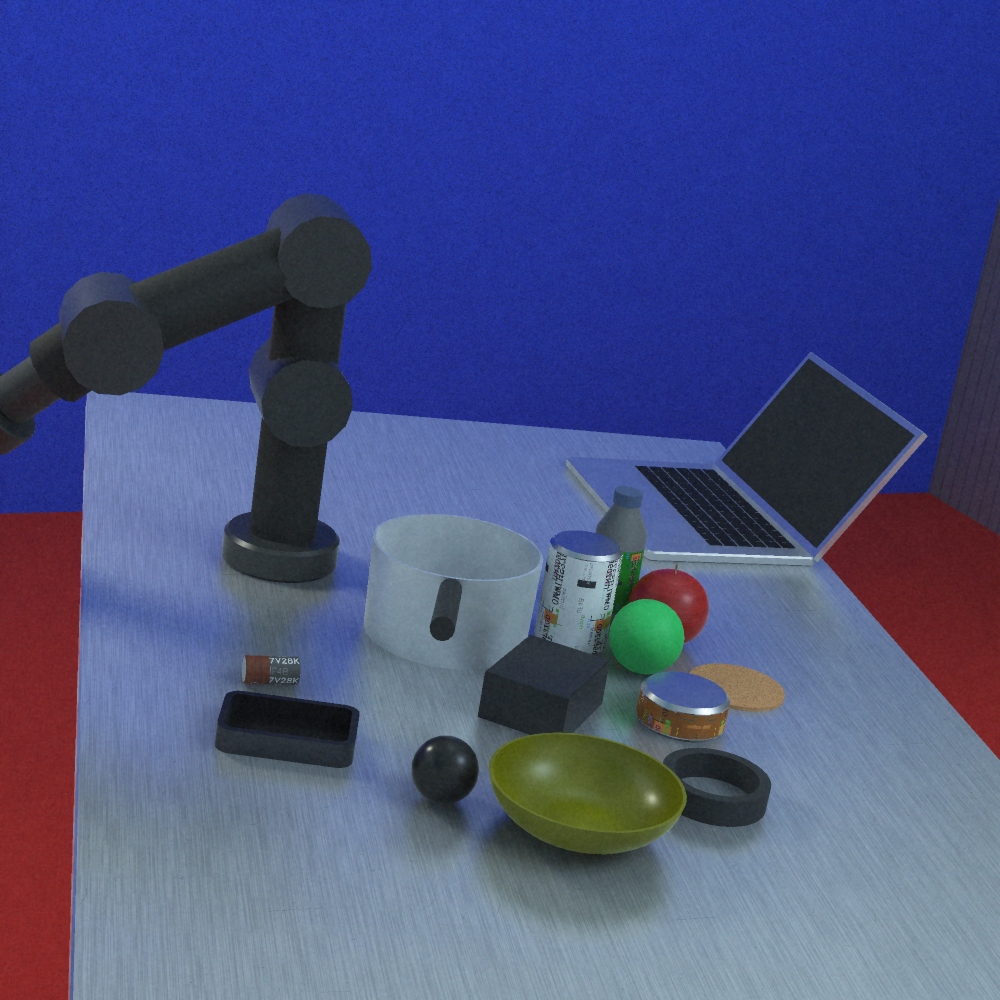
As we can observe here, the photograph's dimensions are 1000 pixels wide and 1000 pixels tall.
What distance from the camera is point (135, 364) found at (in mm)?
1776

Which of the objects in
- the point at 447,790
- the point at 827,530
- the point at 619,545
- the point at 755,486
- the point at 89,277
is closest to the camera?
the point at 447,790

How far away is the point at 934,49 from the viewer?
4.66 metres

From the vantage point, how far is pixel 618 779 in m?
1.63

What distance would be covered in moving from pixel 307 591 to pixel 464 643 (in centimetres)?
21.4

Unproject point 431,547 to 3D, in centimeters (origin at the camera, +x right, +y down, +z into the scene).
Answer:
(-7.1, 4.9, 196.0)

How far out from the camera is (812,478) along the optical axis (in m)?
2.33

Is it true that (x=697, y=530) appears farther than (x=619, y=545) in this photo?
Yes

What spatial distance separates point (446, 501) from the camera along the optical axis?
2.27m

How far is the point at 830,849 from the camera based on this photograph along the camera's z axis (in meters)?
1.61

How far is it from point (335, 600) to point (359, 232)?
1.234ft

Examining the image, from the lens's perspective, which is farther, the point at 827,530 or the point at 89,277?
the point at 827,530

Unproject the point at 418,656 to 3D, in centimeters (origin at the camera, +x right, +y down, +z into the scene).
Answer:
(-7.9, 15.1, 183.1)

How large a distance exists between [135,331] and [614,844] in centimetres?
66.2

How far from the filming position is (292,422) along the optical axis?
6.269ft

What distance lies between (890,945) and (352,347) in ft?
9.70

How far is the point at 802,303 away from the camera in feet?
15.68
